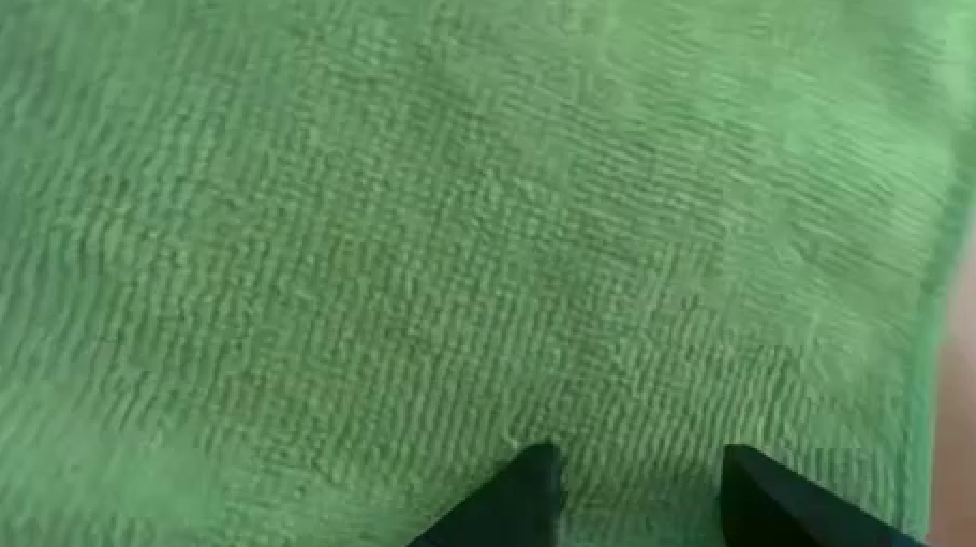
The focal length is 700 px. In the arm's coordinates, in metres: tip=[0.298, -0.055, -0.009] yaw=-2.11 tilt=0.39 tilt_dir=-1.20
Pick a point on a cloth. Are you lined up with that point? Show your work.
Cloth: pixel (342, 228)
Spot straight below the gripper: (635, 473)
Error right in the image ≈ -0.045 m
Error up in the image ≈ 0.037 m
Image right, in the arm's axes = (cos(yaw), sin(yaw)) = (cos(-2.11), sin(-2.11)) = (-0.513, -0.858)
Image up, in the arm's axes = (-sin(yaw), cos(yaw)) = (0.858, -0.513)
Move = error right * image right + error up * image up = -0.045 * (-0.513, -0.858) + 0.037 * (0.858, -0.513) = (0.055, 0.020) m
New position = tip + move = (0.298, -0.055) + (0.055, 0.020) = (0.353, -0.035) m
Length of the move = sqrt(0.055^2 + 0.020^2) = 0.059 m
Lined up (within 0.02 m)? 0.059 >= 0.02, so no
